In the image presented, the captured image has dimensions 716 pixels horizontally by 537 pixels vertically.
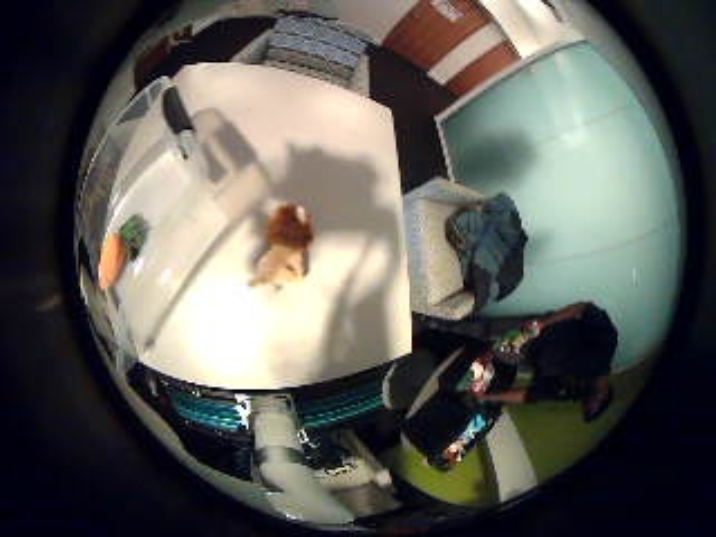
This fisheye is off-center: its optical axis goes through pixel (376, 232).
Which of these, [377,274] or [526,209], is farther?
[526,209]

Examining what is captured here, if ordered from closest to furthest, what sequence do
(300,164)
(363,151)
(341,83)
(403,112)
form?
(300,164) < (363,151) < (341,83) < (403,112)

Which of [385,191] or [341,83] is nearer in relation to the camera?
[385,191]

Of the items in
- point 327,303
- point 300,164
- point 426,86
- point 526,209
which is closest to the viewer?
point 327,303

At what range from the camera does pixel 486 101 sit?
171.5 centimetres

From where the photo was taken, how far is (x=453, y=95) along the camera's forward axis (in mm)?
3820

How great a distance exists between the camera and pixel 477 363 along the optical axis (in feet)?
2.525

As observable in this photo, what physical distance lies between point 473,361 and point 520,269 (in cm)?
73.0

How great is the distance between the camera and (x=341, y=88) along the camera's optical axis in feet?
1.519

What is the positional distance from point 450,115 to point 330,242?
2.942 m

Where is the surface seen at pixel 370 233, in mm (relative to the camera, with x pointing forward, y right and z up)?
(402, -23, -14)

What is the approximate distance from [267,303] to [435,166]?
231.5 cm

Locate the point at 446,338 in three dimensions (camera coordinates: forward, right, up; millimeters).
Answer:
(1509, 708, -1181)

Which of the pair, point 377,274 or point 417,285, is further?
point 417,285

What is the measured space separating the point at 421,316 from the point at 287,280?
1.506 metres

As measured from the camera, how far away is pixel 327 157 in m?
0.384

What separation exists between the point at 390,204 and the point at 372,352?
37.6cm

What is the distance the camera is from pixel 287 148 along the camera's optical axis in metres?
0.332

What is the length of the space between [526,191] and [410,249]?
4.921 ft

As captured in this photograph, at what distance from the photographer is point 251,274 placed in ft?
0.815

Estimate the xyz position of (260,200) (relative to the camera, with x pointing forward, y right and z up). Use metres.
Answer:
(0.283, -0.232, 0.054)

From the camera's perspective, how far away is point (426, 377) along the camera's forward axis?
122.6 cm

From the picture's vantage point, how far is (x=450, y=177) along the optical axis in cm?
226.1
